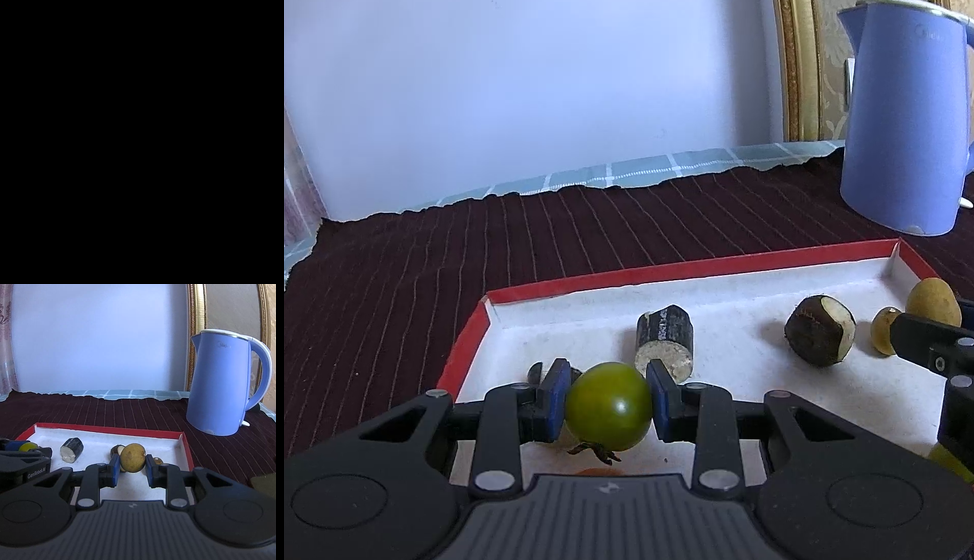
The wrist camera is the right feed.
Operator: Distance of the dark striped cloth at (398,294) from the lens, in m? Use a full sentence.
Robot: The dark striped cloth at (398,294) appears at a camera distance of 0.329 metres.
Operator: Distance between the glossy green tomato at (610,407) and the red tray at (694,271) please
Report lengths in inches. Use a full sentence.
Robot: From the glossy green tomato at (610,407) to the red tray at (694,271) it is 5.8 inches.
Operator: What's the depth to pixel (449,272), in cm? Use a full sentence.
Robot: The range from the camera to pixel (449,272) is 34.7 centimetres.
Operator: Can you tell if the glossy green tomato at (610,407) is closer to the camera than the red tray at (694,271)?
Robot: Yes.
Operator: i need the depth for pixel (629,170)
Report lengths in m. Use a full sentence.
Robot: The distance between the lens and pixel (629,170) is 0.509 metres.
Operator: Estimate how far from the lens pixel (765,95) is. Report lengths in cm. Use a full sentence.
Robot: Along the camera's viewing axis, pixel (765,95) is 67.4 centimetres out.
